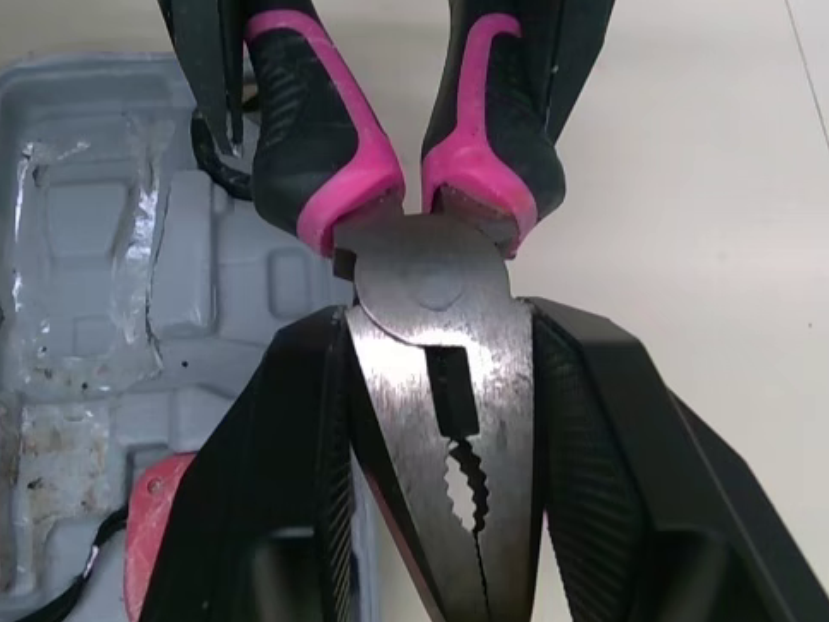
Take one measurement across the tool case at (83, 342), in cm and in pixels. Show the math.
Real size ≈ 16.1 cm
Edges: (83, 57), (83, 556)
Apparent size = 556 − 57 = 499 px
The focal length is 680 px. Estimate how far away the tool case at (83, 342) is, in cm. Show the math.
Depth = focal length × real size ÷ apparent size = 680 × 16.1 ÷ 499 = 21.9 cm
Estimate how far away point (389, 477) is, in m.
0.080
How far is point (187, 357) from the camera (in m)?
0.209
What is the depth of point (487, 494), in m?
0.078
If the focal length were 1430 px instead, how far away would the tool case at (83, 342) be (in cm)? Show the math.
Depth = focal length × real size ÷ apparent size = 1430 × 16.1 ÷ 499 = 46.1 cm
